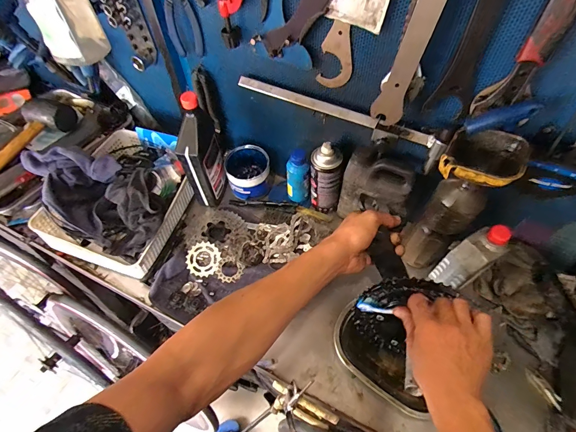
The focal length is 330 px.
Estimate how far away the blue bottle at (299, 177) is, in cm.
71.6
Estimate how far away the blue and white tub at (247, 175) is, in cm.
77.8
